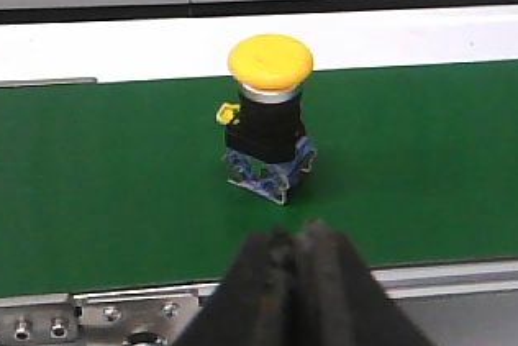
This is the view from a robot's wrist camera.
<question>Should I advise someone starting from the yellow button @ (x=271, y=63) to search to the left in the image for the green conveyor belt @ (x=79, y=186)?</question>
<answer>yes</answer>
<question>Would sliding the green conveyor belt @ (x=79, y=186) a little rightward in the image bring it nearer to the yellow button @ (x=271, y=63)?</question>
<answer>yes</answer>
